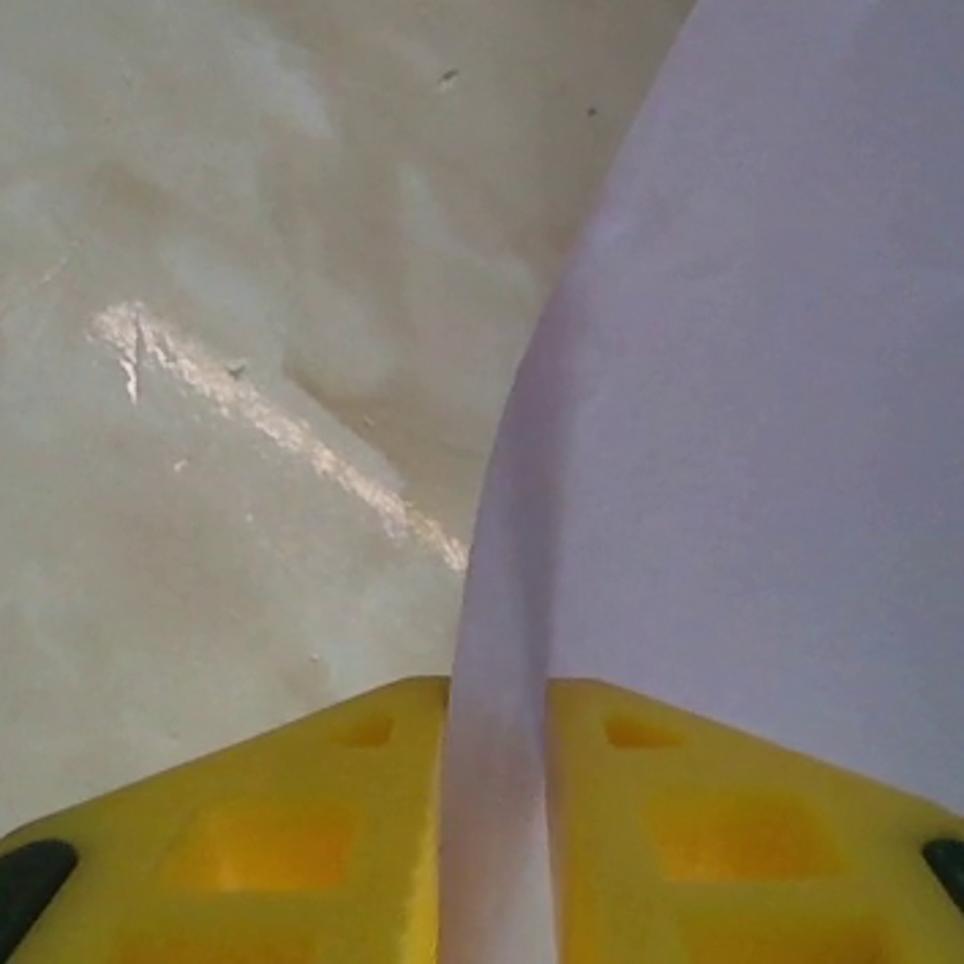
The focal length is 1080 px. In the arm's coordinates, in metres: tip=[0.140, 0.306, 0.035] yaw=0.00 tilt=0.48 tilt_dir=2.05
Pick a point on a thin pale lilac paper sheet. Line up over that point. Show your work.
Thin pale lilac paper sheet: pixel (935, 453)
Spot straight below the gripper: (554, 644)
Error right in the picture: about 0.040 m
Error up in the picture: about 0.022 m
Picture right, in the arm's axes = (cos(yaw), sin(yaw)) = (cos(0.00), sin(0.00)) = (1.000, 0.000)
Picture up, in the arm's axes = (-sin(yaw), cos(yaw)) = (0.000, 1.000)
Move = error right * picture right + error up * picture up = 0.040 * (1.000, 0.000) + 0.022 * (0.000, 1.000) = (0.040, 0.022) m
New position = tip + move = (0.140, 0.306) + (0.040, 0.022) = (0.180, 0.328) m
Distance to move = sqrt(0.040^2 + 0.022^2) = 0.046 m
Lined up already (within 0.02 m)? 0.046 >= 0.02, so no
